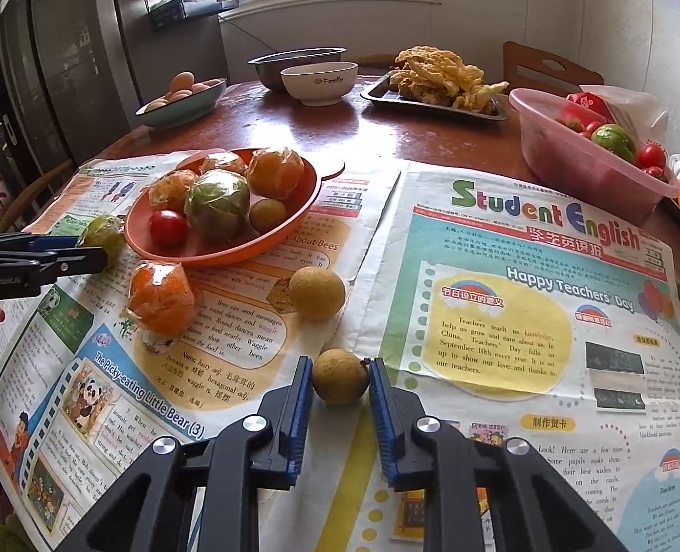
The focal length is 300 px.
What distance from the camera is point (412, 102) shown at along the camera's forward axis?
0.335 metres

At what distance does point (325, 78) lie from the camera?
1.116ft

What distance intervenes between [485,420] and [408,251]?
10.5 centimetres

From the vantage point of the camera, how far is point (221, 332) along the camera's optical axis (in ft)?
0.483

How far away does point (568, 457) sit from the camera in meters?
0.088

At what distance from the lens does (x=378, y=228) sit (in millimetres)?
193

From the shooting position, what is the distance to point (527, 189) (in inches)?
7.98

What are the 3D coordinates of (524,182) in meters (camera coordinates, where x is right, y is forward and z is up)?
(0.153, 0.208, 0.080)

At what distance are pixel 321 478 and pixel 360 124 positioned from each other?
35.1cm

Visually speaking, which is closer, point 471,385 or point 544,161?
point 471,385

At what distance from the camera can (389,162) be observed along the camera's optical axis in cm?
25.1

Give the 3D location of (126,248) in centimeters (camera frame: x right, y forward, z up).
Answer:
(-18.0, 20.6, 2.6)

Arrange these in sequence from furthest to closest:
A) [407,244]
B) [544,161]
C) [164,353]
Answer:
[544,161]
[407,244]
[164,353]

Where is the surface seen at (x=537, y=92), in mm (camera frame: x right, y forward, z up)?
(233, 250, 224)

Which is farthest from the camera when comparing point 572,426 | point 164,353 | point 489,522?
point 164,353

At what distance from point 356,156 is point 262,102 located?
0.308 meters

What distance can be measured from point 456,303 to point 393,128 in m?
0.249

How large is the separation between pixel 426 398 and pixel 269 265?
11.5 centimetres

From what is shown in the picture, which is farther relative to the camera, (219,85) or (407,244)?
(219,85)

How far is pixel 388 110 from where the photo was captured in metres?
0.367

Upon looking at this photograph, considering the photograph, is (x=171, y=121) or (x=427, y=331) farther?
(x=171, y=121)

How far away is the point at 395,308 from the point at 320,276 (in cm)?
4.2

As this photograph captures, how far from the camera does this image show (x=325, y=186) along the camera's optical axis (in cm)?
22.8
